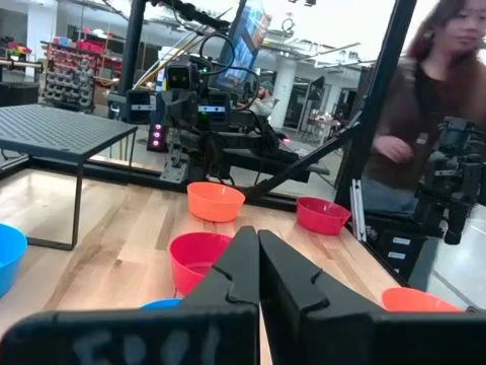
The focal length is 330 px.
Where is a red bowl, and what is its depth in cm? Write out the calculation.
Location: (323, 217)
Opposite edges: (296, 209), (344, 223)
Apparent span = √((344 - 296)² + (223 - 209)²) = 50 px
True span ≈ 9.8 cm
Distance from the camera = focal length · true span / apparent span = 330 · 9.8 / 50 = 64.7 cm
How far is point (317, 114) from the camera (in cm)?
387.0
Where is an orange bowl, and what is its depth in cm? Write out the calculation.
Location: (215, 201)
Opposite edges: (188, 202), (243, 202)
Apparent span = 243 - 188 = 55 px
True span ≈ 10.2 cm
Distance from the camera = focal length · true span / apparent span = 330 · 10.2 / 55 = 61.2 cm
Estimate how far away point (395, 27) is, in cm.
66.5
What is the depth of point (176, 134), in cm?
71.1
